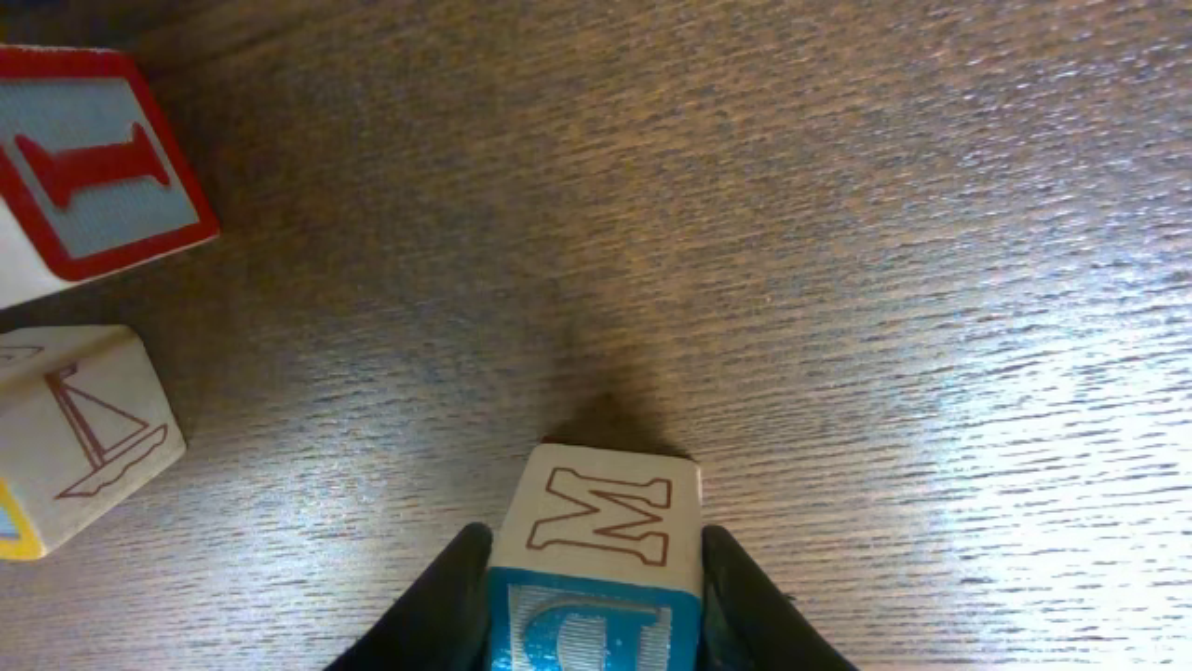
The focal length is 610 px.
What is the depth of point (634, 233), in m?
0.092
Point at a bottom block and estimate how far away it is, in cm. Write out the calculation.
Location: (572, 623)
Opposite edges: (492, 618), (699, 618)
Size in the image = 699 − 492 = 207 px
True size ≈ 2.7 cm
Depth = focal length × true size / size in the image = 610 × 2.7 / 207 = 8.0 cm
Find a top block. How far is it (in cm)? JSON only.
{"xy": [105, 207], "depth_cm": 8.3}
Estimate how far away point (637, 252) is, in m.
0.093
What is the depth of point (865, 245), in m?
0.087
